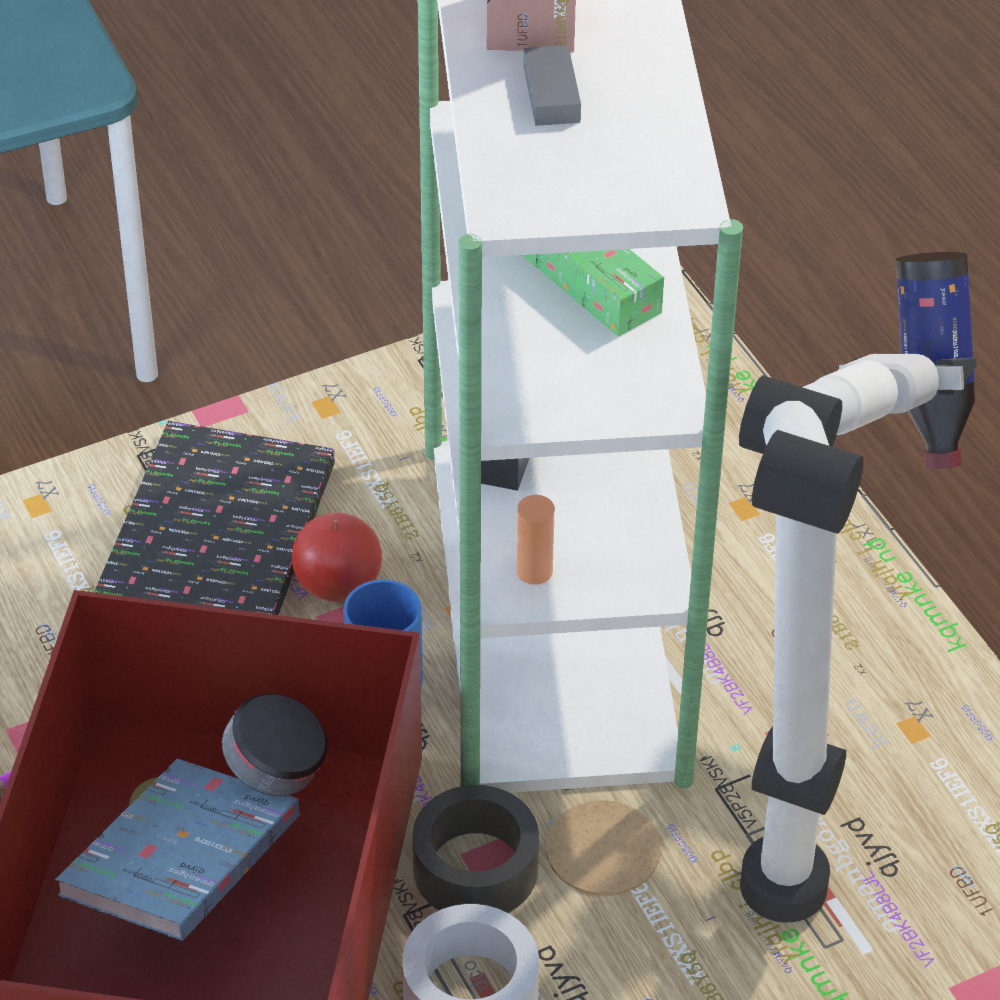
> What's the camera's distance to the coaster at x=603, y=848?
2.51 m
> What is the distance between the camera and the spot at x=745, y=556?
2.75 m
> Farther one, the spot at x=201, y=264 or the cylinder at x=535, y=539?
the spot at x=201, y=264
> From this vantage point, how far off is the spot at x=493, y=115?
2.18 m
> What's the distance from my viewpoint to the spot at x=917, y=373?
2.28 m
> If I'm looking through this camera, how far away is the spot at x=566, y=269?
2.34 m
